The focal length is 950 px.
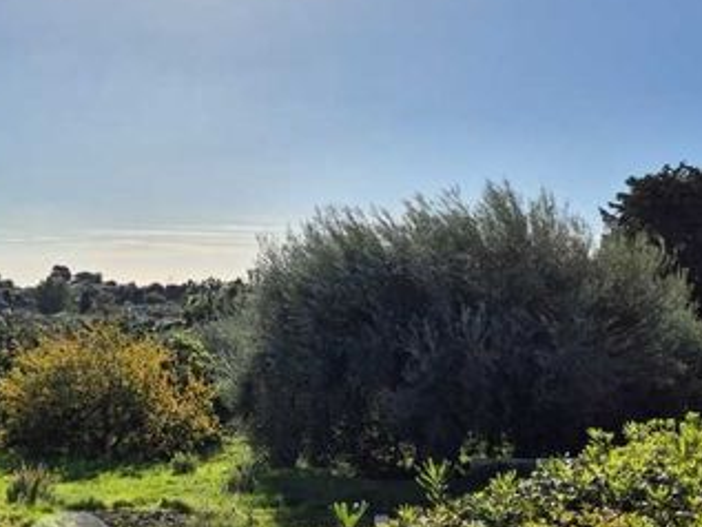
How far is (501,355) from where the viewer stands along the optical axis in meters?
10.2

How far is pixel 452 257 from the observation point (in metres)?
10.8

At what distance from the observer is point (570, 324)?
1048 cm

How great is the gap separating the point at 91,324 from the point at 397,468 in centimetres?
716

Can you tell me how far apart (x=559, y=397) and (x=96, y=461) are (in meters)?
6.07

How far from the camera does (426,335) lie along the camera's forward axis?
1020cm

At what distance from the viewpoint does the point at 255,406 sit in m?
11.4

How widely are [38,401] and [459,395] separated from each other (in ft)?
20.3

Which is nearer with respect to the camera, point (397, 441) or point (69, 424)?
point (397, 441)

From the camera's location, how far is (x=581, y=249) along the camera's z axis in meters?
11.3

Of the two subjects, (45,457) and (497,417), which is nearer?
(497,417)

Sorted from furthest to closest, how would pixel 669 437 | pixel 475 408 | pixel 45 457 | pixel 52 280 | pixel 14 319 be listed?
pixel 52 280 > pixel 14 319 > pixel 45 457 > pixel 475 408 > pixel 669 437

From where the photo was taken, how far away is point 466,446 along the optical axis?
33.0 feet

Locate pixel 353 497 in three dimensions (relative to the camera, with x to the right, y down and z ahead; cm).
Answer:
(1, 233, 944)

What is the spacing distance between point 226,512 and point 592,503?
16.1 feet

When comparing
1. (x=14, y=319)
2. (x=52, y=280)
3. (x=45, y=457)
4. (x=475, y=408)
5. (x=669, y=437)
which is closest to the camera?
(x=669, y=437)

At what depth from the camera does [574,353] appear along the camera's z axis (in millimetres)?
10215

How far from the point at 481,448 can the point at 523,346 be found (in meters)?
1.15

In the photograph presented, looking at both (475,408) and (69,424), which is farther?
(69,424)

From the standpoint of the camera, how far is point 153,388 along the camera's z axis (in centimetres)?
1327

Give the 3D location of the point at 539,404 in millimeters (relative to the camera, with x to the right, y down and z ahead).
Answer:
(1962, 1500, 10360)

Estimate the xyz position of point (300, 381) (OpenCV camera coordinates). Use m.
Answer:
(-0.59, 1.37, 10.89)

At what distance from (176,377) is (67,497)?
17.9 ft
